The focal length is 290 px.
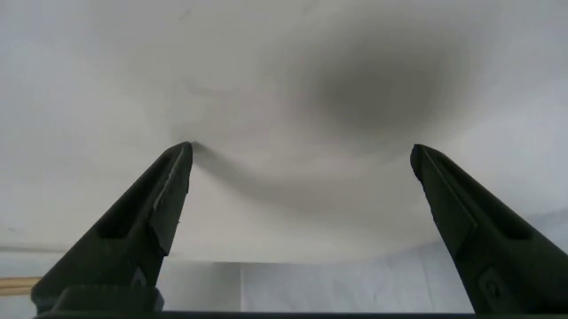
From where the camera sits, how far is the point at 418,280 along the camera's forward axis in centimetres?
57.6

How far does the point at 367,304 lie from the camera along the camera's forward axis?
0.639 m

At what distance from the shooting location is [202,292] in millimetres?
756

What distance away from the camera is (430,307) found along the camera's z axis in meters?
0.550

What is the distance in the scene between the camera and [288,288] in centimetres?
78.4
